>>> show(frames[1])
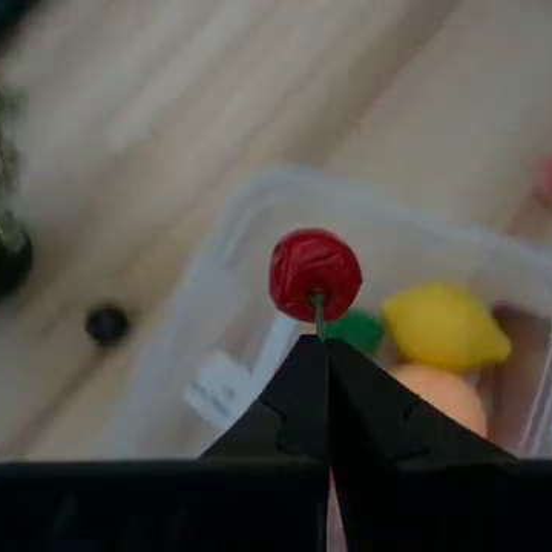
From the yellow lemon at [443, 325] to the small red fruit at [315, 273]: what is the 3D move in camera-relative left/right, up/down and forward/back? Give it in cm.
left 6.9 cm / up 2.3 cm / back 11.0 cm

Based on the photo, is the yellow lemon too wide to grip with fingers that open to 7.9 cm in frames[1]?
no

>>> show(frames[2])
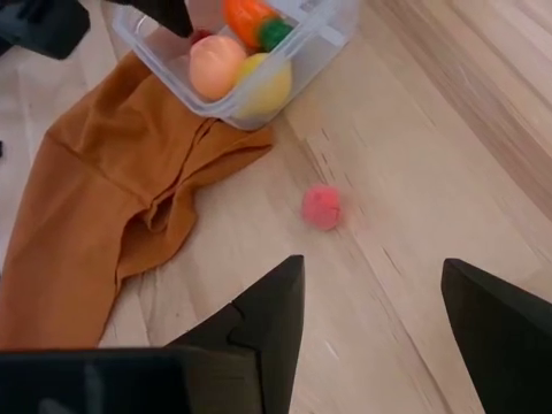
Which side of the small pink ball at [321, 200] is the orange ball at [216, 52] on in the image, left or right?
left

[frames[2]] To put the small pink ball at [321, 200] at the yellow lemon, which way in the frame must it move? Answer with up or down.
up

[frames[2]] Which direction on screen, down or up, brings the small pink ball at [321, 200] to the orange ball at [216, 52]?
up

